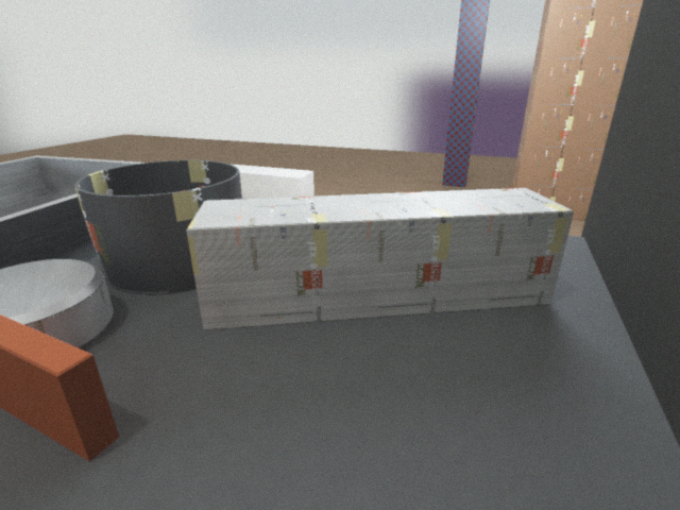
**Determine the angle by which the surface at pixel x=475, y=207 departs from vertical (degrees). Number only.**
90

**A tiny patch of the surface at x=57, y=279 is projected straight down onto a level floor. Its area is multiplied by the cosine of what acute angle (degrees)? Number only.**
0

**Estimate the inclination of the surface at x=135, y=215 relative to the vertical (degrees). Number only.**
1

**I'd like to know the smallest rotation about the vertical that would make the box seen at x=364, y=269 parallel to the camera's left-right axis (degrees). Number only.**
7

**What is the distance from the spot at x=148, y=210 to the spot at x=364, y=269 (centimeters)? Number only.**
15

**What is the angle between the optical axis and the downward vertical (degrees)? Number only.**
65

